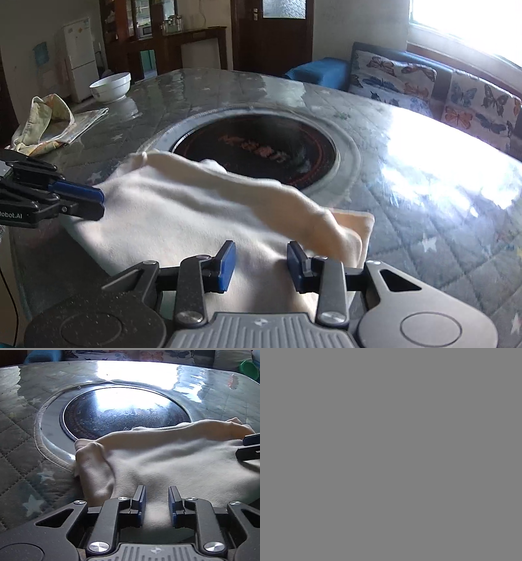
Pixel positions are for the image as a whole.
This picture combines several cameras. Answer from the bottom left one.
**What is the depth value of the spot at x=139, y=470? Measure in cm. Return JSON.**
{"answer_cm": 19.7}

**What is the depth value of the spot at x=178, y=366? Measure in cm. Return JSON.**
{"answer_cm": 63.5}

**What is the depth value of the round dark inset at pixel x=126, y=412? Measure in cm. Return JSON.**
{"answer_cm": 34.9}

**What is the depth value of the spot at x=67, y=516? Measure in cm. Return JSON.**
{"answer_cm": 9.0}

